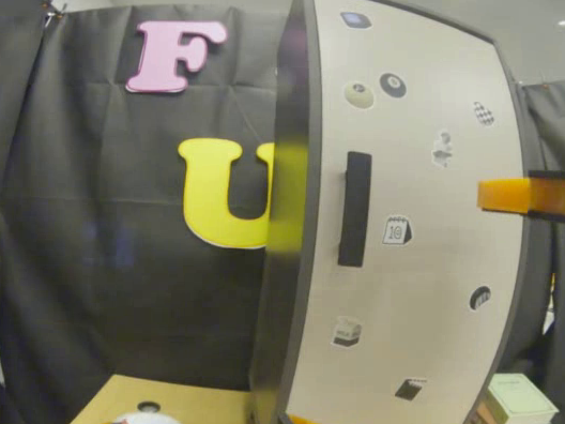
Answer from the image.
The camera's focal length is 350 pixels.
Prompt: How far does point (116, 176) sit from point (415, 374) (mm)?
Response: 834 millimeters.

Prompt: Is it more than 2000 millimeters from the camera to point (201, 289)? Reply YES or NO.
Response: NO.

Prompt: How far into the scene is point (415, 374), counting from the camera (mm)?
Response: 432 millimeters.

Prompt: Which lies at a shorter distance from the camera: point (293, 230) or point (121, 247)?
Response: Point (293, 230).

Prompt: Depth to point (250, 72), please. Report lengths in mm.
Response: 934 millimeters.

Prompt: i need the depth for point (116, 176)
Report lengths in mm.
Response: 810 millimeters.

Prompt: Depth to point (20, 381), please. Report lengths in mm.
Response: 664 millimeters.

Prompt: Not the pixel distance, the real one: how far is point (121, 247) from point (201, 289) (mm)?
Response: 242 millimeters.

